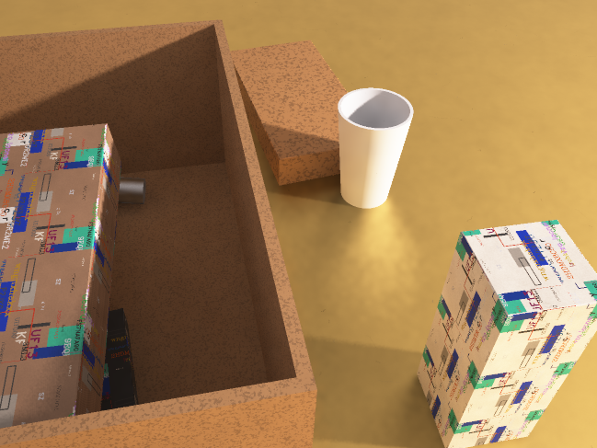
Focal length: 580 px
- Give me the depth of the box @ x=24, y=284. Give it in inches. Digits only.
= 15
- Give me the depth of the cup @ x=371, y=146. Give it in inches. Digits only.
= 22
- Give me the depth of point x=140, y=73. Give it in inches. Digits only.
= 22
- Give me the depth of point x=326, y=149. Give it in inches. Digits only.
= 25
- Give me the depth of point x=455, y=406. Give it in inches. Digits only.
= 16
- Give me the depth of point x=88, y=133. Give it in inches. Digits only.
= 18
- Point x=148, y=63 — depth in inches? Digits only.
= 22
